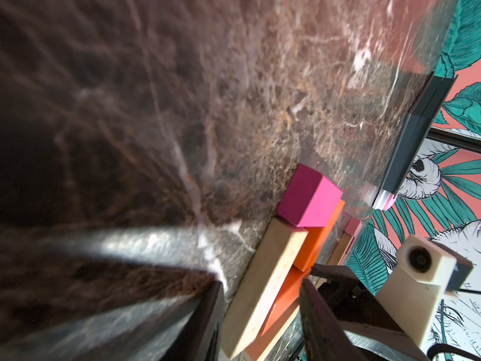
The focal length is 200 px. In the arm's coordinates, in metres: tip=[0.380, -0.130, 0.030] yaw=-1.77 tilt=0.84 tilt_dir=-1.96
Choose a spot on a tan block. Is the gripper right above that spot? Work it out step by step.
Tan block: pixel (265, 281)
Spot straight below the gripper: (236, 268)
Offset right in the image ≈ 0.009 m
Offset up in the image ≈ -0.008 m
Image right, in the arm's axes = (cos(yaw), sin(yaw)) = (cos(-1.77), sin(-1.77)) = (-0.198, -0.980)
Image up, in the arm's axes = (-sin(yaw), cos(yaw)) = (0.980, -0.198)
Move = offset right × image right + offset up × image up = 0.009 × (-0.198, -0.980) + (-0.008) × (0.980, -0.198) = (-0.010, -0.007) m
New position = tip + move = (0.380, -0.130) + (-0.010, -0.007) = (0.370, -0.137) m
Length of the move = √((-0.010)² + (-0.007)²) = 0.012 m
Lined up (within 0.02 m)? 0.012 < 0.02, so yes
